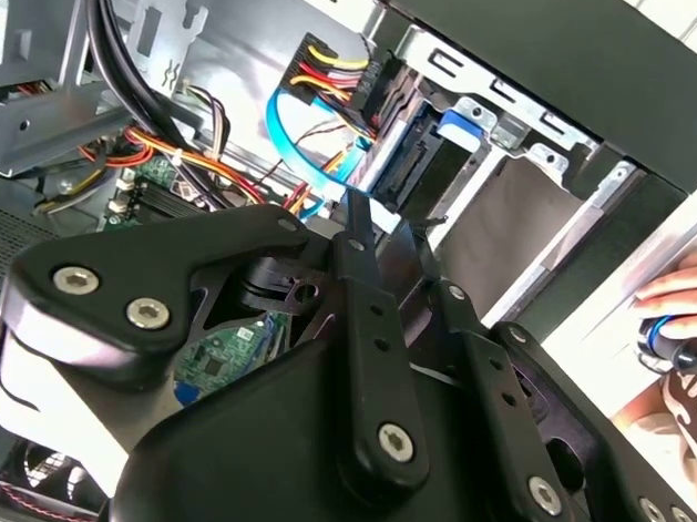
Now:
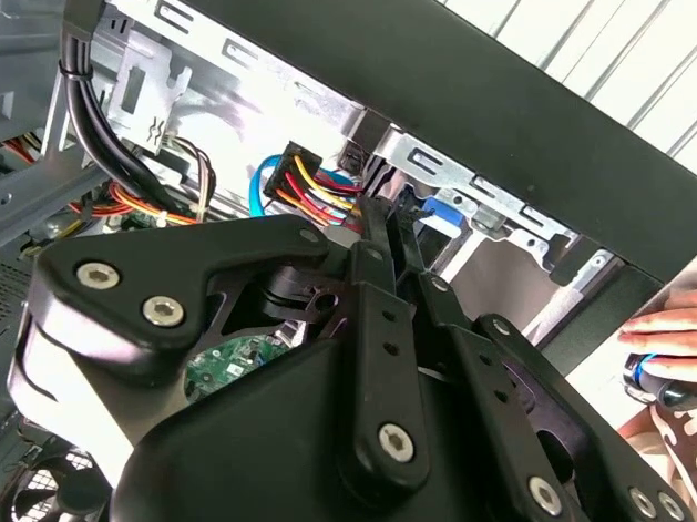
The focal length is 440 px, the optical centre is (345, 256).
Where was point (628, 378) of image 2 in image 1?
[643, 345]
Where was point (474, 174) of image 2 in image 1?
[495, 77]
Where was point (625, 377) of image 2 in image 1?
[639, 344]
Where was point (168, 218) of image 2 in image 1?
[184, 156]
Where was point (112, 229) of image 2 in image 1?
[125, 185]
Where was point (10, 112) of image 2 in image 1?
[27, 53]
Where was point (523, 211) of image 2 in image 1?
[544, 118]
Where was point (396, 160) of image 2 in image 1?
[416, 62]
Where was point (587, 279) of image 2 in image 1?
[608, 194]
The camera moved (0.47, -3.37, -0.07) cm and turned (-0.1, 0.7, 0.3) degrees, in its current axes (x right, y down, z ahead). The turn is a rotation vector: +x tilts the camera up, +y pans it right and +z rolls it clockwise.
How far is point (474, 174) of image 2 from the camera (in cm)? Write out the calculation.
In image 1: (495, 77)
Lens distortion: small
Without the rotation = (495, 77) rotated by (0.1, -0.7, -0.3) degrees = (488, 76)
Shift in y = 76 - 174 = -98 px
Pixels from centre = 76 - 256 = -180 px
Depth = (focal length * move down - pixels from centre * move ahead) / shift = (440 * (-3.37) - (-180) * (-0.07)) / (-98) = (-1482.8 - 12.6) / (-98) = -1495.4 / (-98) = 15.3 cm
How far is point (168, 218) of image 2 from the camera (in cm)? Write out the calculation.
In image 1: (184, 156)
Lens distortion: small
Without the rotation = (184, 156) rotated by (0.1, -0.7, -0.3) degrees = (177, 156)
Shift in y = 156 - 218 = -62 px
Pixels from centre = 156 - 256 = -100 px
Depth = (focal length * move down - pixels from centre * move ahead) / shift = (440 * (-3.37) - (-100) * (-0.07)) / (-62) = (-1482.8 - 7) / (-62) = -1489.8 / (-62) = 24.0 cm
